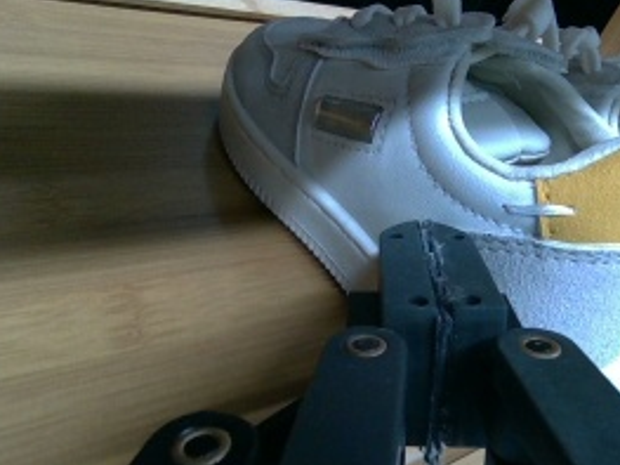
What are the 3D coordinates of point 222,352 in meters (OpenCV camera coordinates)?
(-0.020, 0.028, 0.123)

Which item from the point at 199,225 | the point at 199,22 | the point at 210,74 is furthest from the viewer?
the point at 199,22

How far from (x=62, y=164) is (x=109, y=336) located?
0.060m

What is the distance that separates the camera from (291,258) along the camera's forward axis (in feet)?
0.487

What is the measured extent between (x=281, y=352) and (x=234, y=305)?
18mm

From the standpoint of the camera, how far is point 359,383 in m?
0.062

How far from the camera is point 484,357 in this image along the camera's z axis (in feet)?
0.246

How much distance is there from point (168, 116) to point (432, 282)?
0.129 m

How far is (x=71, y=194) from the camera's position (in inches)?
5.79

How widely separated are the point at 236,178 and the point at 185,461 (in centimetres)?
12.1

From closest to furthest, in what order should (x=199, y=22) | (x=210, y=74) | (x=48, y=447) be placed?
(x=48, y=447) < (x=210, y=74) < (x=199, y=22)

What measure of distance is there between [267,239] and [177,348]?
0.043m

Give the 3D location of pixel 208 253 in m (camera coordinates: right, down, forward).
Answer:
(-0.027, 0.006, 0.144)

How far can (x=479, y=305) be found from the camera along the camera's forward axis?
75 mm

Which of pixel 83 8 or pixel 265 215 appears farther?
pixel 83 8

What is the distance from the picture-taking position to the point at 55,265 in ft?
0.426

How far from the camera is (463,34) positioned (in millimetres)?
129

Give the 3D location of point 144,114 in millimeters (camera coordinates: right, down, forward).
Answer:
(-54, -39, 180)

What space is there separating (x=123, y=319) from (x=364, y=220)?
0.199 ft

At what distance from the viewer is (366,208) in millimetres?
127

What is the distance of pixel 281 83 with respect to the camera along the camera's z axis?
14.6 cm

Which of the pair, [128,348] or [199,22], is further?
[199,22]

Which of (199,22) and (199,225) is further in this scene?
(199,22)
